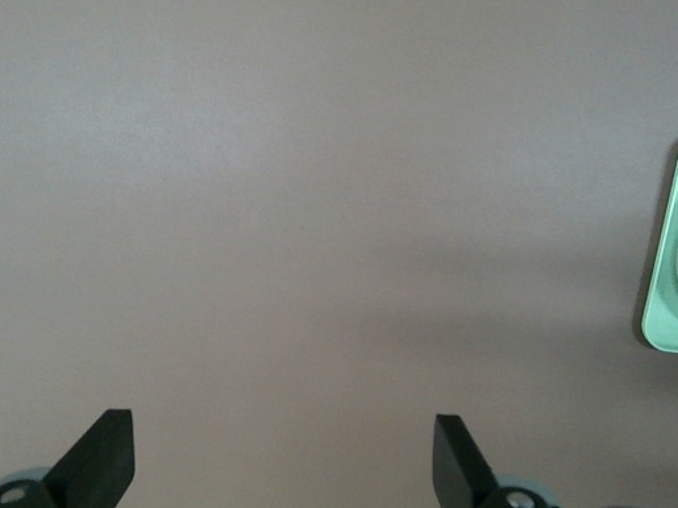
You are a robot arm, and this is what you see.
Q1. Is the point at (x=565, y=392) nearer than 1600 mm to the camera or not?
A1. yes

Q2. distance from camera to the point at (x=648, y=23), in mm?
A2. 594 mm

Q3. Locate the tray with one point.
A3. (x=668, y=286)

